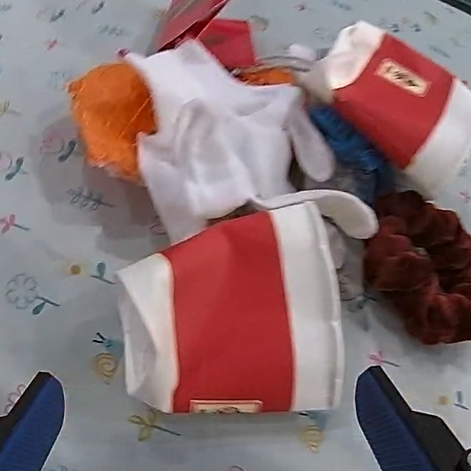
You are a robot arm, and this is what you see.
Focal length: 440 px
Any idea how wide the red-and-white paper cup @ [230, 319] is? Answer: 0.086 m
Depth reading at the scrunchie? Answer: 0.196 m
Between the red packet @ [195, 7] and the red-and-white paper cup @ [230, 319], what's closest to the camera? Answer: The red-and-white paper cup
